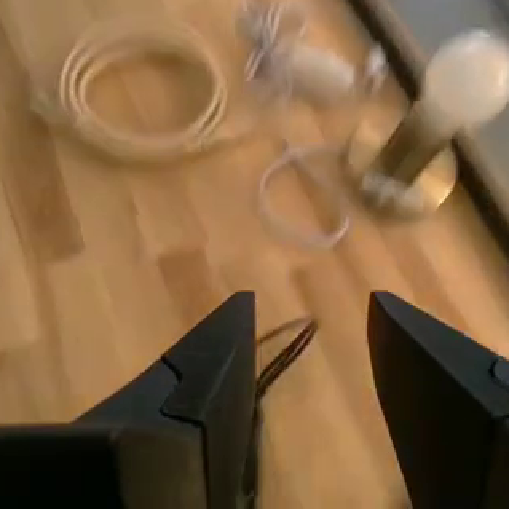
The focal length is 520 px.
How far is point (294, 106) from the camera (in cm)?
47.5
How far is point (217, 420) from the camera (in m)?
0.07
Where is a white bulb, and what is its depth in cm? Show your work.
Position in the image: (471, 69)
Edges: (447, 126), (492, 36)
Size in pixels = sqrt((492 - 447)^2 + (126 - 36)^2) = 101 px
True size ≈ 6.3 cm
Depth = focal length * true size / size in pixels = 520 * 6.3 / 101 = 32.4 cm
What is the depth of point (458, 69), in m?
0.34
